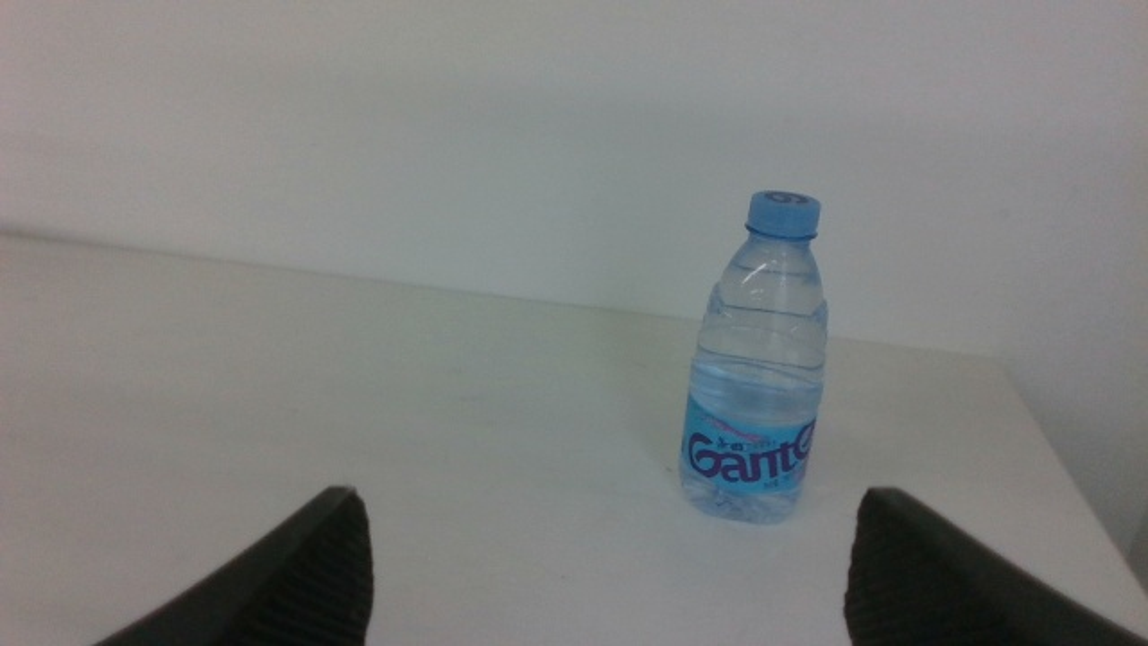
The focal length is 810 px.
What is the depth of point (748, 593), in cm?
37.2
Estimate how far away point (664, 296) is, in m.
0.660
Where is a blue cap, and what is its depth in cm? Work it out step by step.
Pixel: (782, 212)
Edge pixels: (750, 210), (818, 219)
Size in the image = sqrt((818 - 750)^2 + (219 - 210)^2) = 69 px
True size: about 2.9 cm
Depth = focal length * true size / size in the image = 810 * 2.9 / 69 = 34.0 cm
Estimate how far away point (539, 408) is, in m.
0.515
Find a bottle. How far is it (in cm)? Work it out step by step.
Pixel: (759, 356)
Edge pixels: (729, 518), (793, 194)
Size in the image = sqrt((793 - 729)^2 + (518 - 194)^2) = 330 px
True size: about 16.7 cm
Depth = focal length * true size / size in the image = 810 * 16.7 / 330 = 41.0 cm
